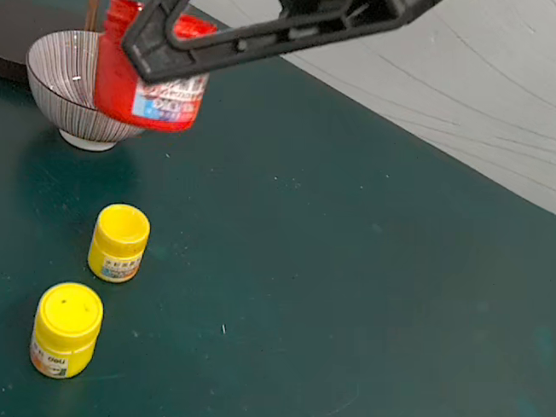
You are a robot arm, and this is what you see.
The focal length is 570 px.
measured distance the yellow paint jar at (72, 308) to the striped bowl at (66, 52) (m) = 0.23
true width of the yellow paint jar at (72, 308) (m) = 0.03
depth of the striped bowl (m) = 0.47
